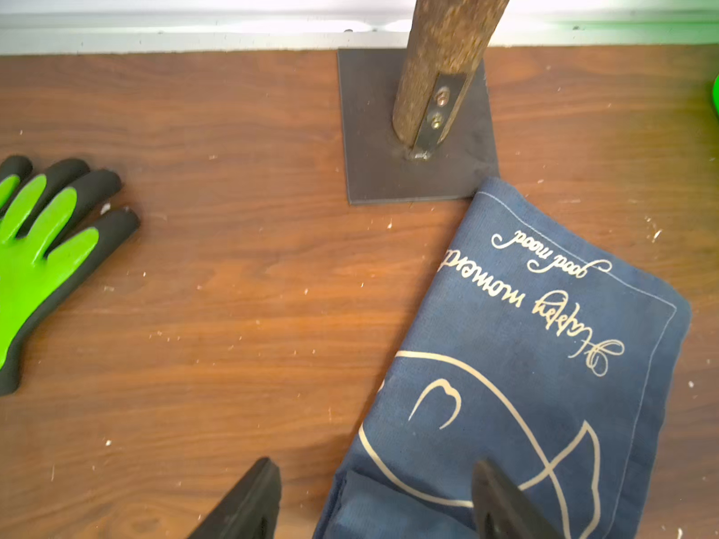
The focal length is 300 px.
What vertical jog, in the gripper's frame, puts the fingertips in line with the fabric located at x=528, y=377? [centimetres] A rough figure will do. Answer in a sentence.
Move the gripper 9 centimetres down.
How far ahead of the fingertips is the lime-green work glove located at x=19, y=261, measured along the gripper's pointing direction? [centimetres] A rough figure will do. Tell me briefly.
14 centimetres in the pointing direction.
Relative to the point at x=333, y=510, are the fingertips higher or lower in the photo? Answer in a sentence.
The fingertips are higher in the photo.
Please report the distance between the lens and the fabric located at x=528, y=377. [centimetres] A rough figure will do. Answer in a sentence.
The fabric located at x=528, y=377 sits about 25 centimetres away.
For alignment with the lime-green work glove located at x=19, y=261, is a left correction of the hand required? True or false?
true
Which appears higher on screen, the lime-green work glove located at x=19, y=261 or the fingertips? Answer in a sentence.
The lime-green work glove located at x=19, y=261 is higher in the image.
